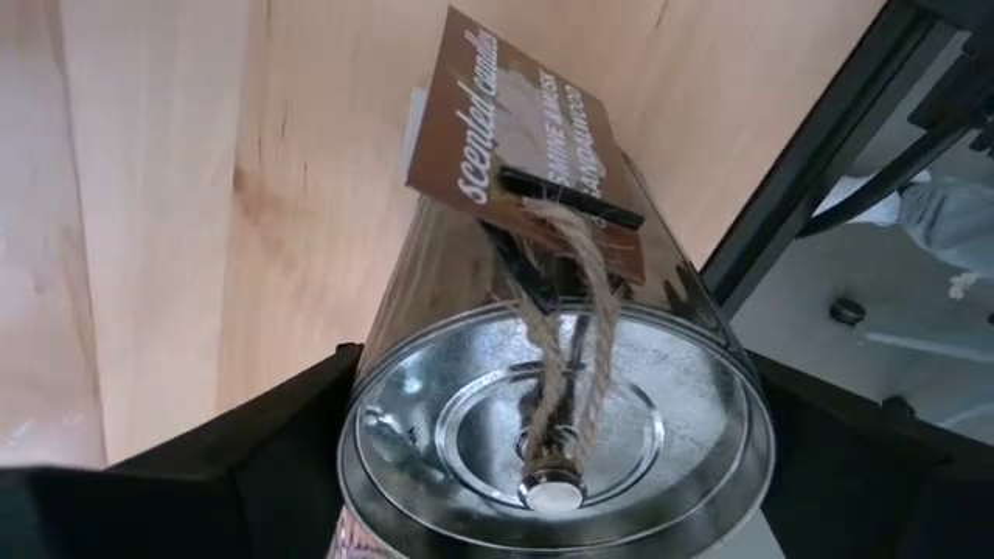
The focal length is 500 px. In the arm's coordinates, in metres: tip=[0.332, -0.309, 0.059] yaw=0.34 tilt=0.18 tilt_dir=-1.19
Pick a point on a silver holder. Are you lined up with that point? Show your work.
Silver holder: at (558, 443)
Spot straight below the gripper: (547, 372)
Error right in the image ≈ 0.000 m
Error up in the image ≈ 0.008 m, ignoring height (the point only appears below the landing spot because of the viewpoint)
Image right, in the arm's axes = (cos(yaw), sin(yaw)) = (cos(0.34), sin(0.34)) = (0.943, 0.333)
Image up, in the arm's axes = (-sin(yaw), cos(yaw)) = (-0.333, 0.943)
Move = error right * image right + error up * image up = 0.000 * (0.943, 0.333) + 0.008 * (-0.333, 0.943) = (-0.003, 0.008) m
New position = tip + move = (0.332, -0.309) + (-0.003, 0.008) = (0.329, -0.301) m
Distance to move = sqrt((-0.003)^2 + 0.008^2) = 0.009 m
Lined up (within 0.02 m)? 0.009 < 0.02, so yes
